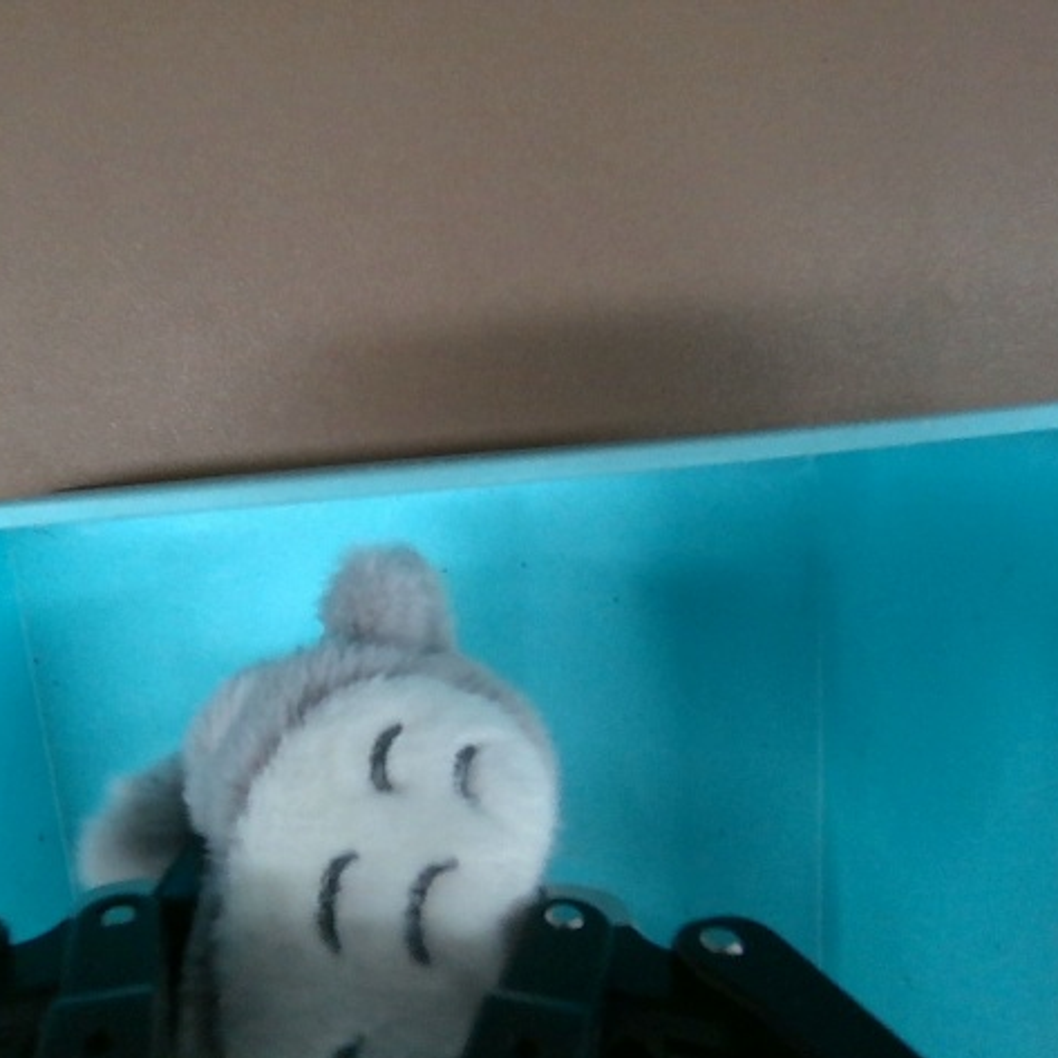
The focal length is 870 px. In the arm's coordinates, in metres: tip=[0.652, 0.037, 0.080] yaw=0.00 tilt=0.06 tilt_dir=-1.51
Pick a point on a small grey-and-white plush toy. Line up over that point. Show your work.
Small grey-and-white plush toy: at (367, 783)
Where the gripper would land: (378, 726)
Offset right in the picture ≈ 0.005 m
Offset up in the picture ≈ 0.039 m, ignoring height (the point only appears below the landing spot because of the viewpoint)
Picture right, in the arm's axes = (cos(yaw), sin(yaw)) = (cos(0.00), sin(0.00)) = (1.000, 0.000)
Picture up, in the arm's axes = (-sin(yaw), cos(yaw)) = (0.000, 1.000)
Move = offset right × picture right + offset up × picture up = 0.005 × (1.000, 0.000) + 0.039 × (0.000, 1.000) = (0.005, 0.039) m
New position = tip + move = (0.652, 0.037) + (0.005, 0.039) = (0.657, 0.076) m
Length of the move = √(0.005² + 0.039²) = 0.039 m
Lined up already (within 0.02 m)? 0.039 ≥ 0.02, so no
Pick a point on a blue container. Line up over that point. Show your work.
Blue container: at (819, 660)
Where the gripper would land: (378, 726)
Offset right in the picture ≈ 0.124 m
Offset up in the picture ≈ 0.016 m
Picture right, in the arm's axes = (cos(yaw), sin(yaw)) = (cos(0.00), sin(0.00)) = (1.000, 0.000)
Picture up, in the arm's axes = (-sin(yaw), cos(yaw)) = (0.000, 1.000)
Move = offset right × picture right + offset up × picture up = 0.124 × (1.000, 0.000) + 0.016 × (0.000, 1.000) = (0.124, 0.016) m
New position = tip + move = (0.652, 0.037) + (0.124, 0.016) = (0.776, 0.053) m
Length of the move = √(0.124² + 0.016²) = 0.125 m
Lined up already (within 0.02 m)? 0.125 ≥ 0.02, so no
